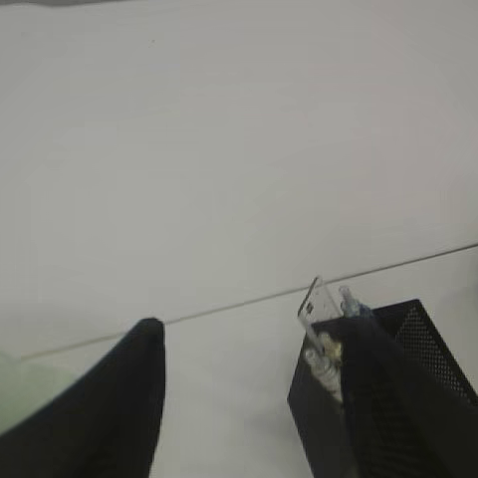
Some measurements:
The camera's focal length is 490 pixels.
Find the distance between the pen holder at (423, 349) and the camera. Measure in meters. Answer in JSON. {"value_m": 0.292}
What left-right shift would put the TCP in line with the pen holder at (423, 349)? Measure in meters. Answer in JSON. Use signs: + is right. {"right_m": 0.103}
